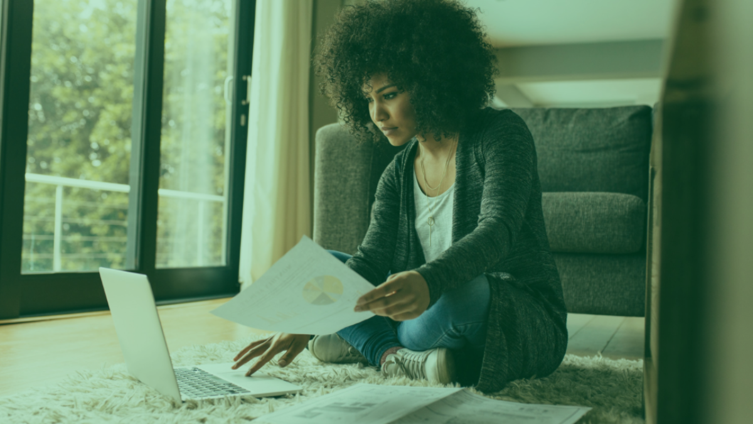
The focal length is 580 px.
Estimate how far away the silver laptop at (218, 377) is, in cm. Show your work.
Edge pixels: (99, 268), (275, 396)
Real span ≈ 32.8 cm
Span in pixels = √((275 − 99)² + (396 − 268)²) = 218 px
Distance from the camera = focal length × real span / span in pixels = 580 × 32.8 / 218 = 87.3 cm
